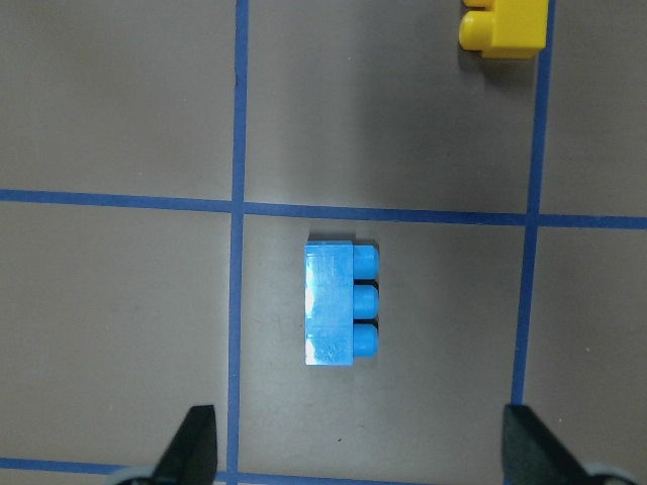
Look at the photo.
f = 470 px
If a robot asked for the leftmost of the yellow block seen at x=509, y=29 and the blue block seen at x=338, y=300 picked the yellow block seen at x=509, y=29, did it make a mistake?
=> Yes
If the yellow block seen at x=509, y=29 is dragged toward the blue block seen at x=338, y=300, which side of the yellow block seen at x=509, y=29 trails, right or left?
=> Right
